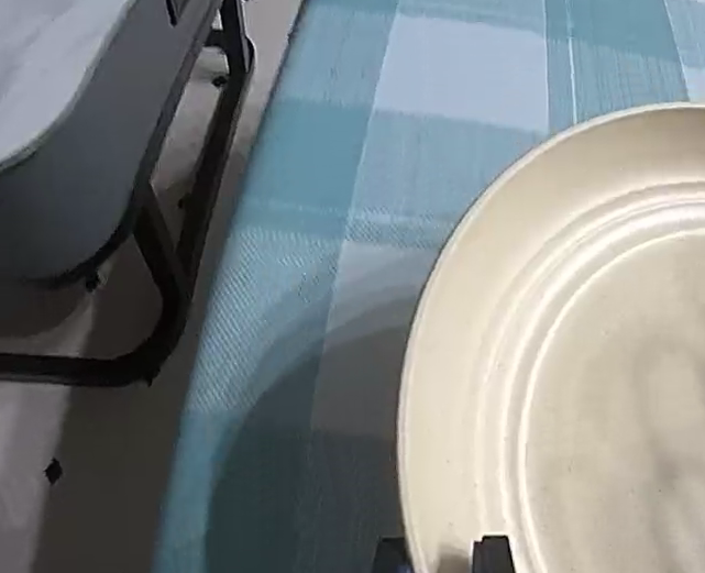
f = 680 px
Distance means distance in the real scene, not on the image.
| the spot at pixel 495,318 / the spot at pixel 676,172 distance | 7 cm. |
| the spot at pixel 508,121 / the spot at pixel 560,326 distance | 15 cm. |
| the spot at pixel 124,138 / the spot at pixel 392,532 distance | 44 cm. |
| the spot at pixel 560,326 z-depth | 15 cm. |
